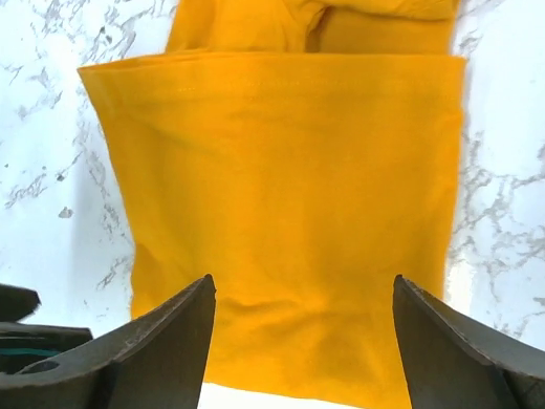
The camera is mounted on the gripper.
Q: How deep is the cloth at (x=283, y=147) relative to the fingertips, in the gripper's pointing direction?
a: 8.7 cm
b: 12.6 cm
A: a
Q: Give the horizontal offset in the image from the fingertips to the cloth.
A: left by 1.0 cm
